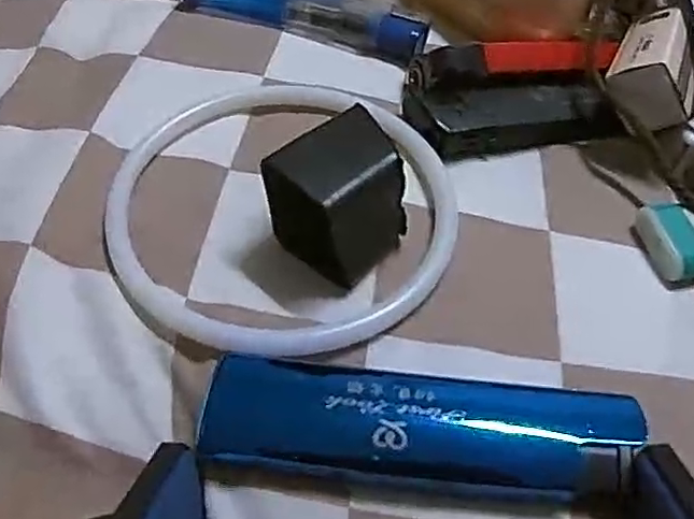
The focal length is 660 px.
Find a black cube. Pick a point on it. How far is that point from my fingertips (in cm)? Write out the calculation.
Where the fingertips would meet: at (408, 454), depth: about 13.1 cm
Black cube: at (336, 183), depth: about 12.8 cm
Forward = object depth - fingertip depth = 12.8 - 13.1 = -0.3 cm
Right of the fingertips: about -1.4 cm
Down from the fingertips: about -5.4 cm
Straight-line distance = sqrt(forward^2 + right^2 + down^2) = sqrt((-0.3)^2 + (-1.4)^2 + (-5.4)^2) = 5.6 cm
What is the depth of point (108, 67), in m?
0.17
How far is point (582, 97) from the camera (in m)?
0.18
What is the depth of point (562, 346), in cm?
13.7
